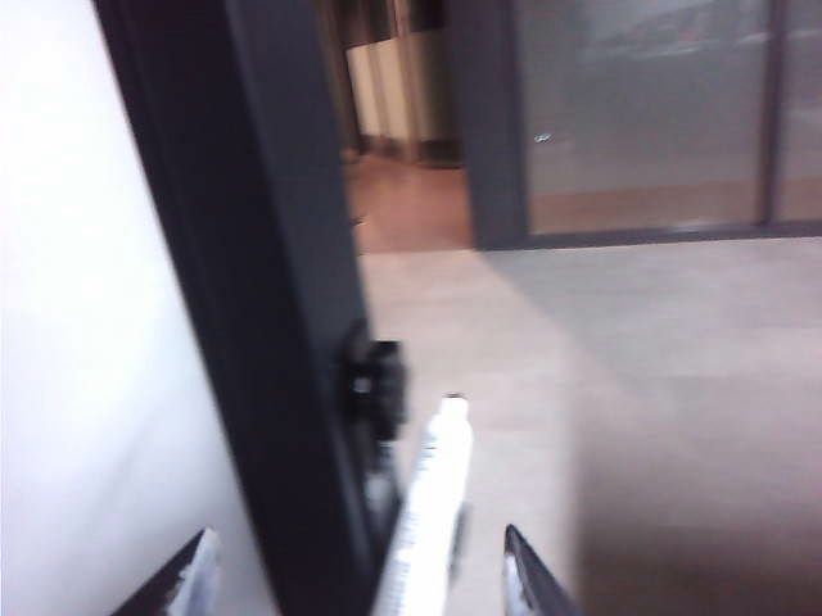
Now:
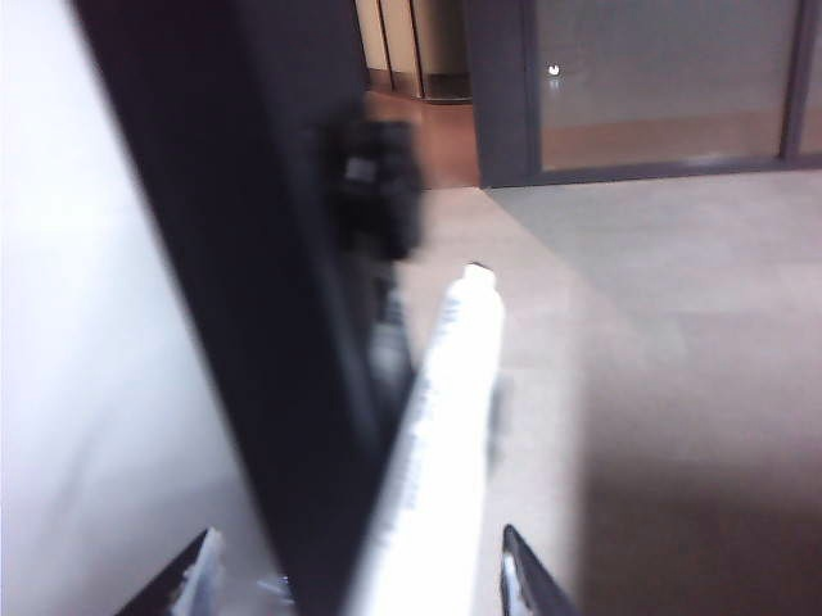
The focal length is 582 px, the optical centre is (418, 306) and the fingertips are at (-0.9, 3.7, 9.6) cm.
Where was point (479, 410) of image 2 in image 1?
[445, 540]
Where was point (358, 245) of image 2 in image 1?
[360, 423]
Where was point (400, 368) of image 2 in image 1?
[388, 494]
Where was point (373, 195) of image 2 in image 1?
[372, 401]
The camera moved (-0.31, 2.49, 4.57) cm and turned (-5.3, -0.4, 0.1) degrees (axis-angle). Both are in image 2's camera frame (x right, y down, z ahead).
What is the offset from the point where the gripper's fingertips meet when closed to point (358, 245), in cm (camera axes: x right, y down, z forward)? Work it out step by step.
In image 1: (360, 423)
Lens distortion: small
Corrected for the turn = (360, 423) rotated by (5.3, 0.4, -0.1) degrees = (365, 368)
Disparity in y = 368 - 245 = 123 px
Pixels from centre = 368 - 306 = 62 px
Depth = (focal length * move down - pixels from centre * move ahead) / disparity = (582 * 2.49 - 62 * 4.57) / 123 = (1449.18 - 283.34) / 123 = 1165.84 / 123 = 9.5 cm
Right of the camera = (x - centre x) * depth / focal length = (358 - 418) * 9.5 / 582 = -1.0 cm
Down from the camera = (y - centre y) * depth / focal length = (245 - 306) * 9.5 / 582 = -1.0 cm
Offset = (right, down, depth) - fingertips = (-1.0, -1.0, 9.5) - (-0.9, 3.7, 9.6) = (-0.1, -4.7, -0.1) cm
Would closing now pinch that exact spot? no
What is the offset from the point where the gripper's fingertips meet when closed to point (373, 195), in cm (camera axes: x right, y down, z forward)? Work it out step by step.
In image 1: (372, 401)
Lens distortion: small
Corrected for the turn = (372, 401) rotated by (5.3, 0.4, -0.1) degrees = (377, 346)
Disparity in y = 346 - 195 = 151 px
Pixels from centre = 346 - 306 = 40 px
Depth = (focal length * move down - pixels from centre * move ahead) / disparity = (582 * 2.49 - 40 * 4.57) / 151 = (1449.18 - 182.8) / 151 = 1266.38 / 151 = 8.4 cm
Right of the camera = (x - centre x) * depth / focal length = (373 - 418) * 8.4 / 582 = -0.6 cm
Down from the camera = (y - centre y) * depth / focal length = (195 - 306) * 8.4 / 582 = -1.6 cm
Offset = (right, down, depth) - fingertips = (-0.6, -1.6, 8.4) - (-0.9, 3.7, 9.6) = (0.3, -5.3, -1.2) cm
Would closing now pinch that exact spot? no
